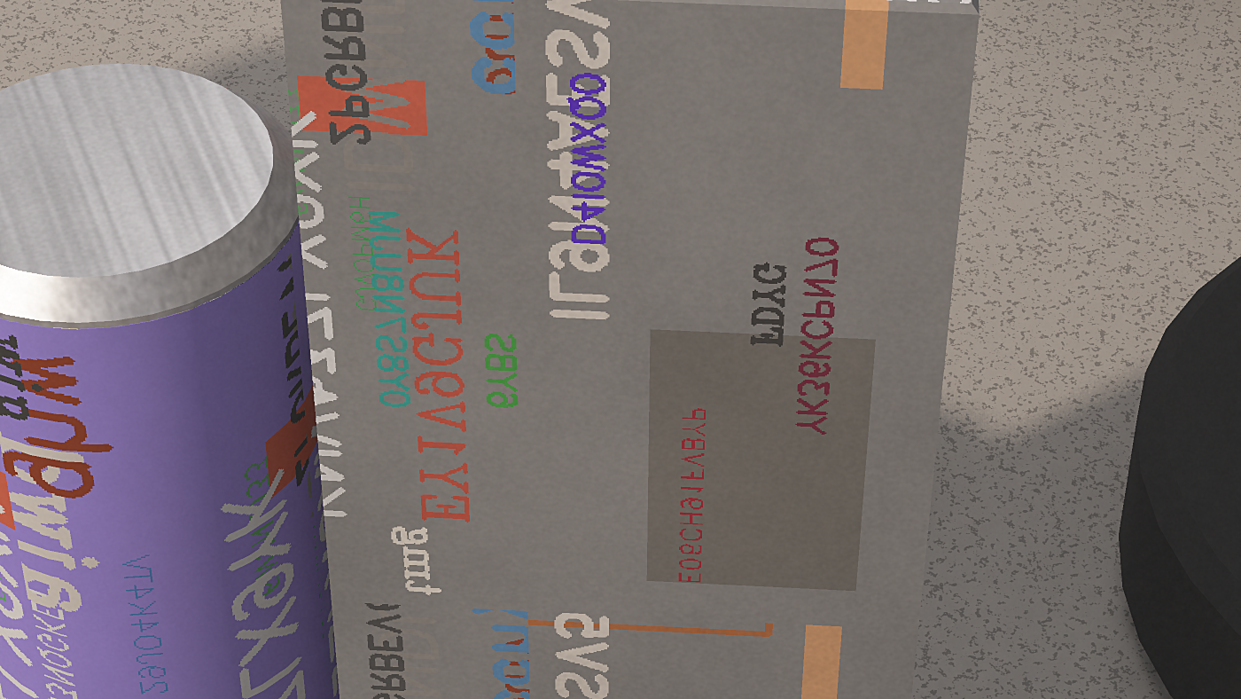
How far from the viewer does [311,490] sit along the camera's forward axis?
0.425 meters

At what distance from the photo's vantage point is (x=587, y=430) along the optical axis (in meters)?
0.360

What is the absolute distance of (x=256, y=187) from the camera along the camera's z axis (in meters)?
0.395

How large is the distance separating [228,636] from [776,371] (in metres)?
0.109

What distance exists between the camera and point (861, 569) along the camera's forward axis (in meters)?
0.372

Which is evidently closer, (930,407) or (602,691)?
(930,407)

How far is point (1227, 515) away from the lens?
1.612ft

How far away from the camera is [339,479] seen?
0.368 m

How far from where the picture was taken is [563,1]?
12.57 inches

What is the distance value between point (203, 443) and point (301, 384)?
18 millimetres

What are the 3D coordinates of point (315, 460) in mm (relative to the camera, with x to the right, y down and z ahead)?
(-42, 15, 424)

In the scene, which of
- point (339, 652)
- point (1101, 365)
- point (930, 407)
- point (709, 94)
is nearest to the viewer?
point (709, 94)

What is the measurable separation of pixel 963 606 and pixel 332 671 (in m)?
0.125

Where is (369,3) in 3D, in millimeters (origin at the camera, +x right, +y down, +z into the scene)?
(-26, -36, 321)

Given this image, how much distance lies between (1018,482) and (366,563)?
19.9 centimetres

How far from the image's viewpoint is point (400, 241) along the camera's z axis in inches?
13.48

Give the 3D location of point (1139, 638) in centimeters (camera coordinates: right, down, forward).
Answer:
(8.7, 4.8, 51.3)

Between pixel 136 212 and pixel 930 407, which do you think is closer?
pixel 930 407

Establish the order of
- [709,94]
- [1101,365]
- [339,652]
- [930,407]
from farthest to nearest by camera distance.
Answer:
[1101,365] → [339,652] → [930,407] → [709,94]

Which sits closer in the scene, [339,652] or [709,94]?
[709,94]

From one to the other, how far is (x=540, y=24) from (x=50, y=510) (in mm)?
120

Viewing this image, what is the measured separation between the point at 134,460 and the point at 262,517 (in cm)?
2.5

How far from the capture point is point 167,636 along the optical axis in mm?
420
